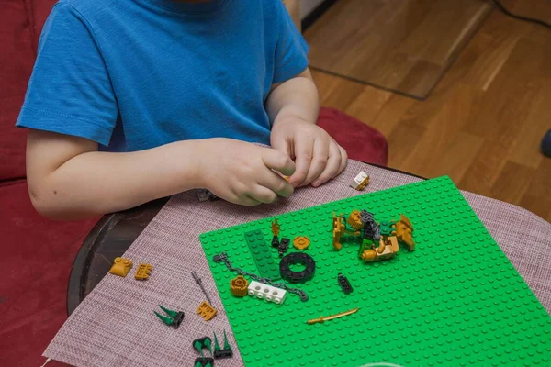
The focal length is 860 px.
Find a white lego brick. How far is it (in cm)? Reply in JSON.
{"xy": [266, 292], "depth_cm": 73.5}
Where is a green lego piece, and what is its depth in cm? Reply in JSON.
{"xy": [262, 255], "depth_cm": 77.3}
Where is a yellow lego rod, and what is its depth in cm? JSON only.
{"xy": [331, 316], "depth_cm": 71.9}
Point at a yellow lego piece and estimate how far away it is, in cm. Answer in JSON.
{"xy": [405, 231], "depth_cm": 77.7}
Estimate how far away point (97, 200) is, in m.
0.809
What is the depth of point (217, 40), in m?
0.888
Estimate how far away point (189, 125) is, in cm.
90.7
